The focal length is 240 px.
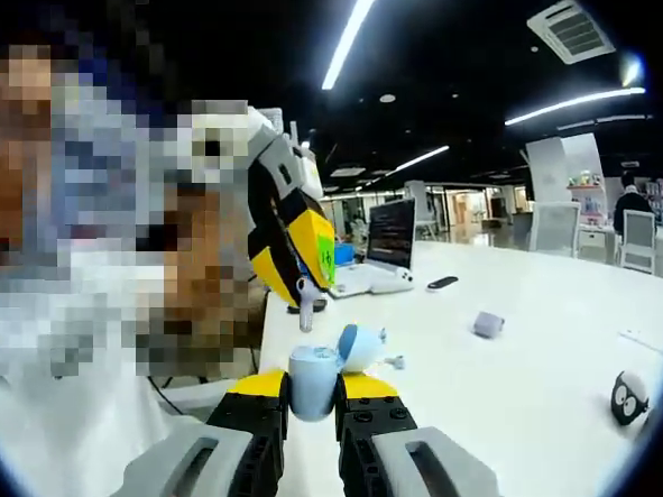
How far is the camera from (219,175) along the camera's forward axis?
16.7cm

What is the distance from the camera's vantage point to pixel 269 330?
0.48m

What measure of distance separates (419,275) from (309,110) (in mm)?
3185

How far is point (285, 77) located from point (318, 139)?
1845 millimetres

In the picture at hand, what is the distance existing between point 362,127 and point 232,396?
4265 mm

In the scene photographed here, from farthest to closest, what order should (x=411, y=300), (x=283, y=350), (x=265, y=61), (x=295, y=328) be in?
(x=265, y=61) > (x=411, y=300) > (x=295, y=328) > (x=283, y=350)

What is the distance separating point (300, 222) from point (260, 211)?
0.05 meters

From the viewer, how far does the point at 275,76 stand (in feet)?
7.20

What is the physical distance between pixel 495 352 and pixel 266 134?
400 millimetres

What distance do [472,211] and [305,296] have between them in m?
6.20

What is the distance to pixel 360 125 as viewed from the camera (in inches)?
142.66

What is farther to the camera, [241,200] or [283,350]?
[283,350]

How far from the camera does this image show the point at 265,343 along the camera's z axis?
41.8cm

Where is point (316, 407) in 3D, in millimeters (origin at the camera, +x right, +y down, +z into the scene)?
(-5, 69, 86)

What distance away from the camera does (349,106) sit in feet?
9.86

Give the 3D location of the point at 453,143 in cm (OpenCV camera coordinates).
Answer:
(251.3, -216.4, 403.7)

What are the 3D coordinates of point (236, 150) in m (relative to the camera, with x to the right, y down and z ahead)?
(-0.073, -0.077, 0.164)

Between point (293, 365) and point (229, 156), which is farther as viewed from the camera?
point (229, 156)

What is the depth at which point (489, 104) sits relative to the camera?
8.087 ft

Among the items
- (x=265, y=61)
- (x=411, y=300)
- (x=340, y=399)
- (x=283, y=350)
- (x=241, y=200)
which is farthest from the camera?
(x=265, y=61)

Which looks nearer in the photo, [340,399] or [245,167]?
[340,399]

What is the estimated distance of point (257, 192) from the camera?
183 millimetres

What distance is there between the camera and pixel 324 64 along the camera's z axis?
2.06 m
